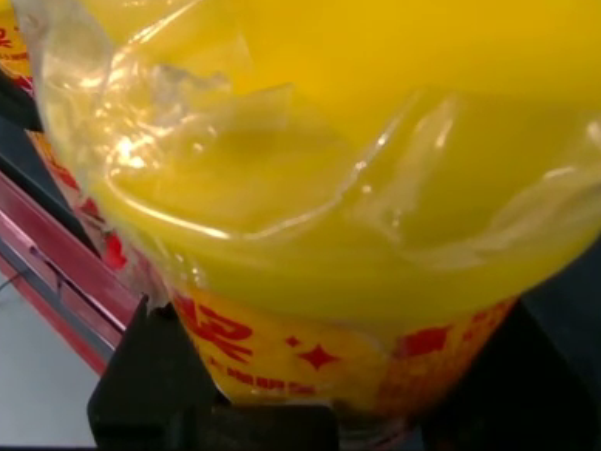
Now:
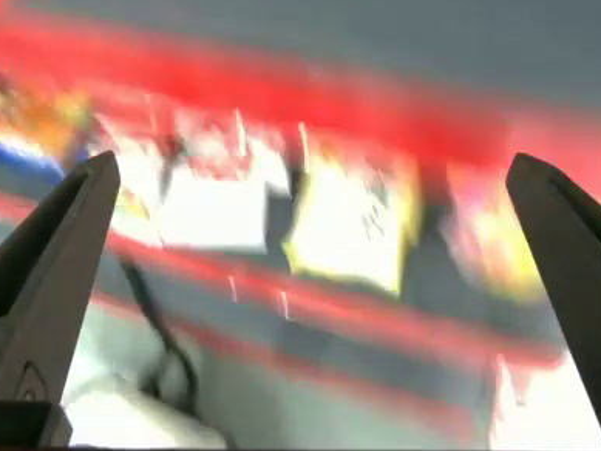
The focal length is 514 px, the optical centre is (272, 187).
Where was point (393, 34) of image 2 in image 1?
out of view
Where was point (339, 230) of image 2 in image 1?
out of view
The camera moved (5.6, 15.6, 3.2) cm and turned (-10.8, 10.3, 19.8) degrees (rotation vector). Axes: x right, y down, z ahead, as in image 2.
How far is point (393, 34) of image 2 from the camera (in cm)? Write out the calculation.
In image 1: out of view, so can't triangulate
Estimated depth ~ 22.5 cm
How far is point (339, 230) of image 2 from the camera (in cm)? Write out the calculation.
In image 1: out of view, so can't triangulate
Estimated depth ~ 61.9 cm
